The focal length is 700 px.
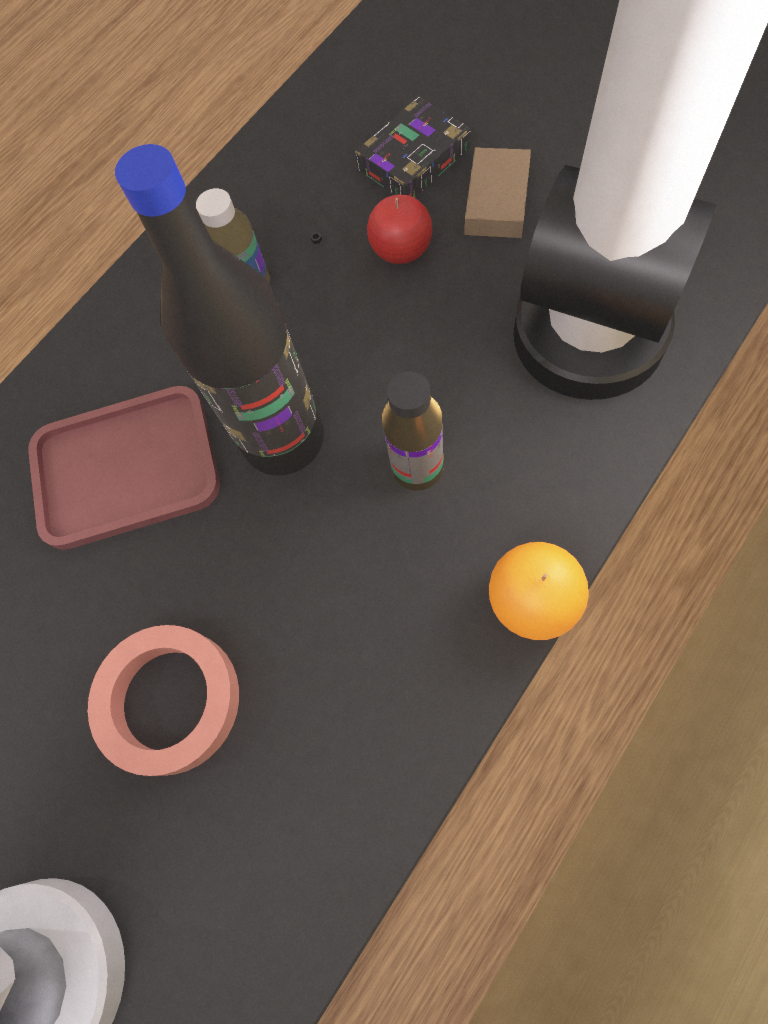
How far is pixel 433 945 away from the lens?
1.127 m

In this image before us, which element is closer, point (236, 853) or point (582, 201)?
point (582, 201)

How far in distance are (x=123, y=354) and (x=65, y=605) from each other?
0.246 meters

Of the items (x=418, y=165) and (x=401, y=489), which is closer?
(x=401, y=489)

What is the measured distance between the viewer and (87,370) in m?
0.674

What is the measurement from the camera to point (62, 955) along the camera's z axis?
0.471m

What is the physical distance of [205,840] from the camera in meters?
0.520

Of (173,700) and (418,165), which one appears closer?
(173,700)

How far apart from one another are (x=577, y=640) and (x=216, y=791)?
0.880 metres

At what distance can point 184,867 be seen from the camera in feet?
1.689

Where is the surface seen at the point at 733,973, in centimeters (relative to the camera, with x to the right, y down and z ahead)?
(23.2, 30.6, 46.6)

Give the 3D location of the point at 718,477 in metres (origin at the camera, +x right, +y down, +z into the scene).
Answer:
(0.643, -0.066, 1.352)

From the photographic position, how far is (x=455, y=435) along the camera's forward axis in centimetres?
61.5

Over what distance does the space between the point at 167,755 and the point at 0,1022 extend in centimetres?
17.3

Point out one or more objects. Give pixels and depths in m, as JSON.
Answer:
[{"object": "box", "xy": [413, 148], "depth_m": 0.700}]

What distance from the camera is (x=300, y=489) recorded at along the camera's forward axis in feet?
2.003

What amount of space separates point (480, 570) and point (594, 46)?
60.0cm

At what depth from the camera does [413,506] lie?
23.45 inches
